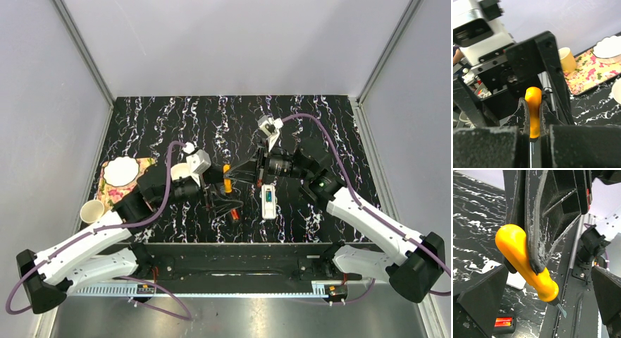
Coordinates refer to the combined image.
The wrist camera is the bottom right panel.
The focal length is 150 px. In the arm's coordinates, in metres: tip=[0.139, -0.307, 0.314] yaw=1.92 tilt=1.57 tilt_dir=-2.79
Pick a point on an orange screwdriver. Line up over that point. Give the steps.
Orange screwdriver: pixel (528, 262)
Where the gripper would land: (548, 268)
Offset right in the image ≈ -0.024 m
Offset up in the image ≈ -0.031 m (measured parallel to the ground, though from here the point appears above the landing spot)
Image right, in the arm's axes = (cos(yaw), sin(yaw)) = (cos(1.92), sin(1.92)) = (-0.342, 0.940)
Image up, in the arm's axes = (-sin(yaw), cos(yaw)) = (-0.940, -0.342)
Move = offset right × image right + offset up × image up = -0.024 × (-0.342, 0.940) + (-0.031) × (-0.940, -0.342) = (0.037, -0.012) m
Target = tip + move = (0.139, -0.307) + (0.037, -0.012) = (0.176, -0.319) m
Distance to move = √(0.037² + (-0.012)²) = 0.039 m
Lined up already (within 0.02 m)? 0.039 ≥ 0.02, so no
